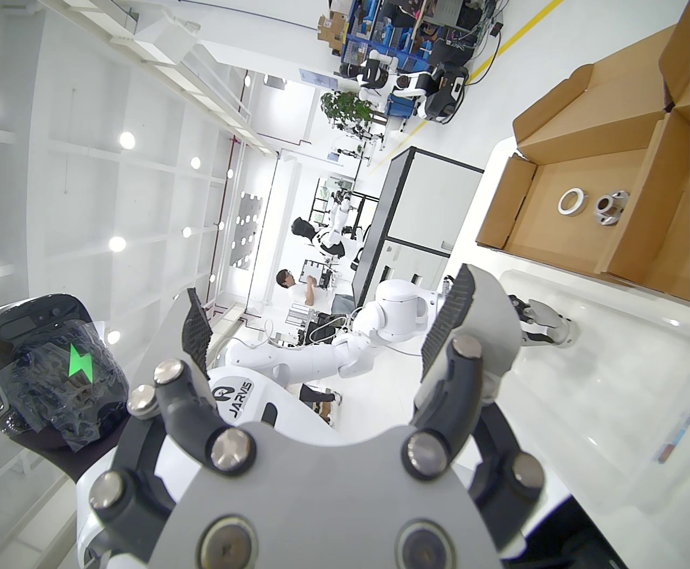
The estimated depth of point column 469, row 70 from the camera is 3.0 metres.
The depth of point column 166, row 168 exceeds that of point column 276, row 25 by 0.8 metres.
When point column 69, row 84 and point column 144, row 298 are compared by distance to the camera, the closer is point column 69, row 84.
